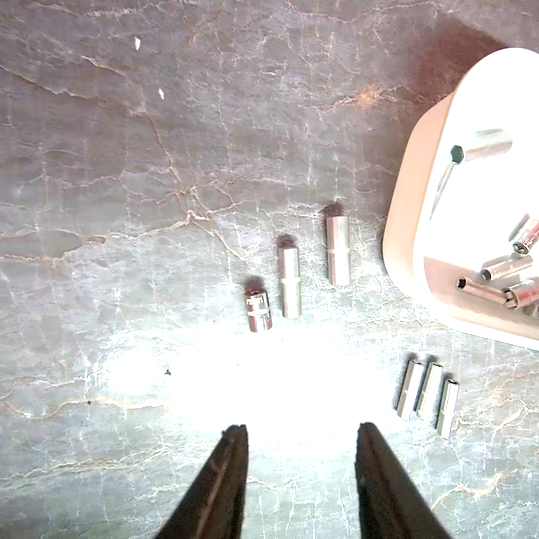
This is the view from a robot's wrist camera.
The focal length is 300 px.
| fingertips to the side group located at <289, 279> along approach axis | 5.2 inches |
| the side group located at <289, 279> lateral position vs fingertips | left 0.3 inches |
